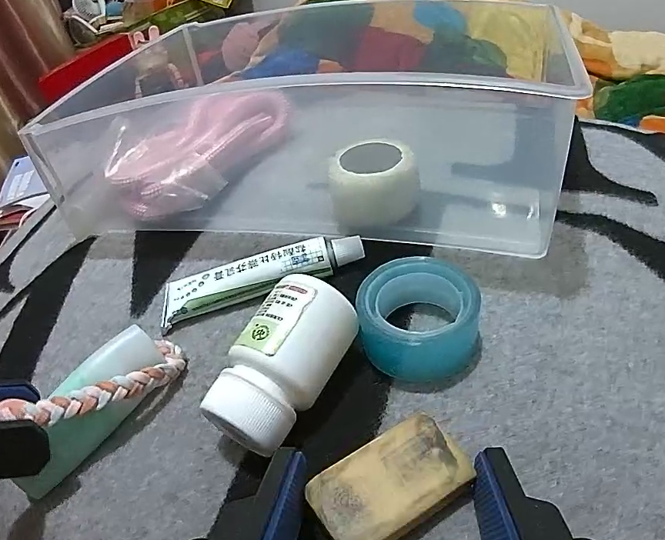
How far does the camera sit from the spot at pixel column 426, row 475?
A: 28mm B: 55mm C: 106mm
C

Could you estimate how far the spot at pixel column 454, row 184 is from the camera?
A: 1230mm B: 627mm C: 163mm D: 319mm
C

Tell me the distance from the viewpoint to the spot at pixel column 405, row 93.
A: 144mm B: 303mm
A

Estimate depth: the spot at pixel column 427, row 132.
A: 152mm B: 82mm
A

